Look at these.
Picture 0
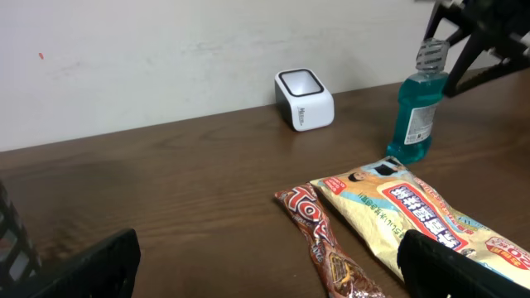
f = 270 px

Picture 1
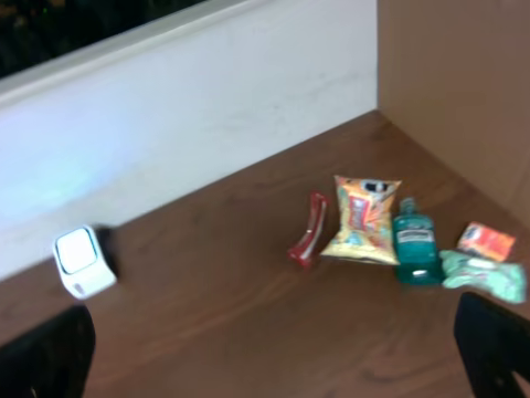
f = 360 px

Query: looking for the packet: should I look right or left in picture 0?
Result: right
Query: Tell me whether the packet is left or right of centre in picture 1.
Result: right
